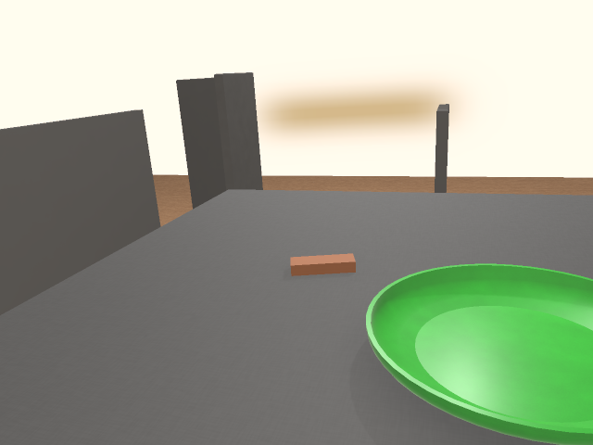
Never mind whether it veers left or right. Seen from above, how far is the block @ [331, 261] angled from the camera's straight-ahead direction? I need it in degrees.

89

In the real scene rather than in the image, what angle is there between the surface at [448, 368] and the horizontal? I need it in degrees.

0

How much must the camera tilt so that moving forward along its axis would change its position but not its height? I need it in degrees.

17

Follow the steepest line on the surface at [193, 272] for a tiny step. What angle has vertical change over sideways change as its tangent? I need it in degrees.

0

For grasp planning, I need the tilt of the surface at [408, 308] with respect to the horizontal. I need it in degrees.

24

